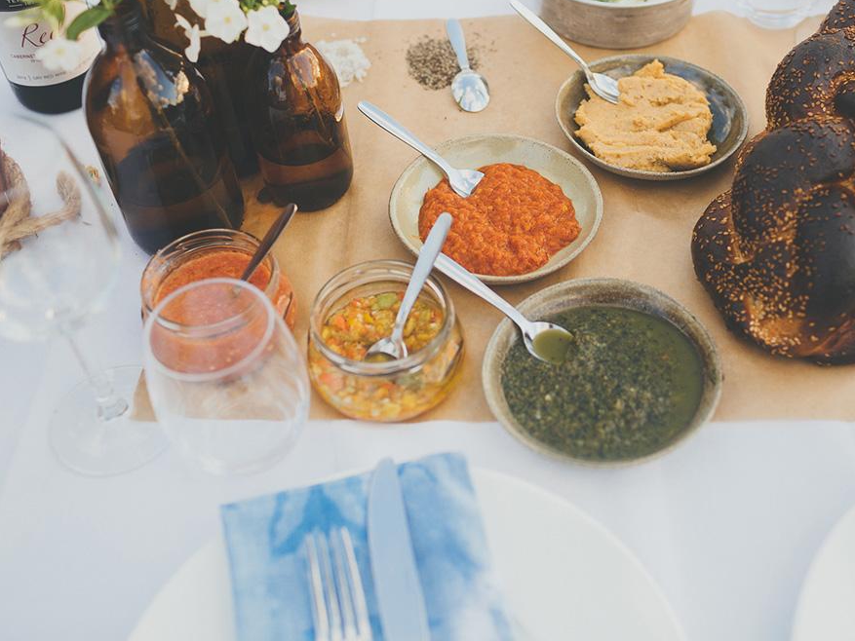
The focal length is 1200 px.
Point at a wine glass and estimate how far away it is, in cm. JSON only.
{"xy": [225, 377], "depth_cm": 60.1}
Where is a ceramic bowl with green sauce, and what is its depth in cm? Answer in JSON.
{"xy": [604, 375], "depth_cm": 73.3}
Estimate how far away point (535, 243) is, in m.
0.818
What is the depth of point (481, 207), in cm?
83.3
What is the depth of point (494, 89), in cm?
96.9
